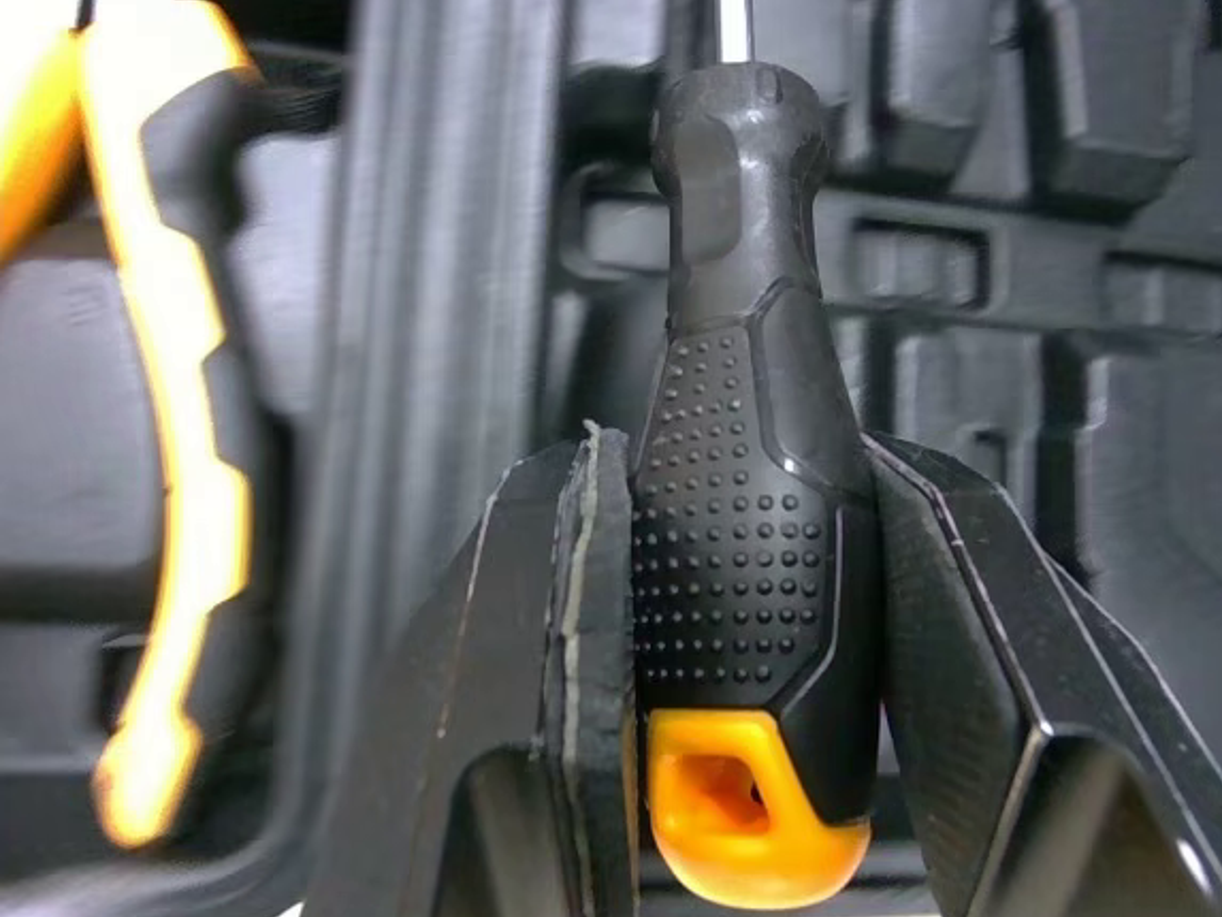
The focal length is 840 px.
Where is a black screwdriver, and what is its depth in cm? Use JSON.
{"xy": [756, 506], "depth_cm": 7.7}
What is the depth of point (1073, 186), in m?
0.139
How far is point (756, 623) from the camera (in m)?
0.075
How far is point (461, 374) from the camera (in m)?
0.115
